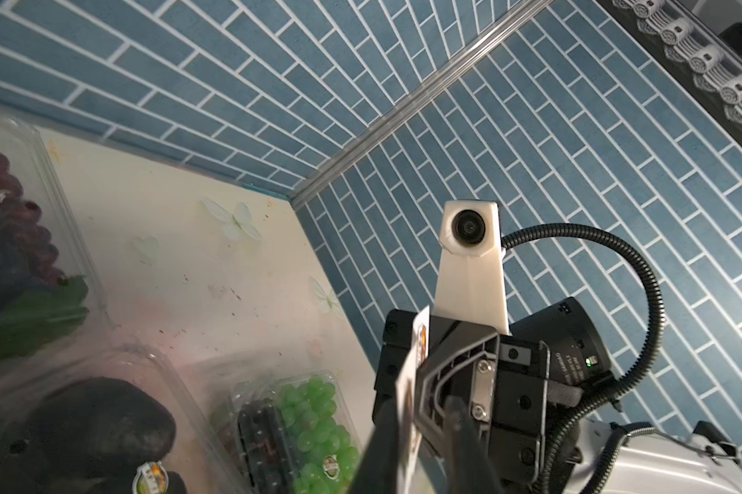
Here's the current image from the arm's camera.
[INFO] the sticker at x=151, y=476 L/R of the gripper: Left
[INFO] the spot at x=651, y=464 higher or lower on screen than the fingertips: Lower
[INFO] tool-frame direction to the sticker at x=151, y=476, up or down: Down
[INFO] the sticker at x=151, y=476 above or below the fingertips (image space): Below
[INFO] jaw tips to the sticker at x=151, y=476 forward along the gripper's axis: 7 cm
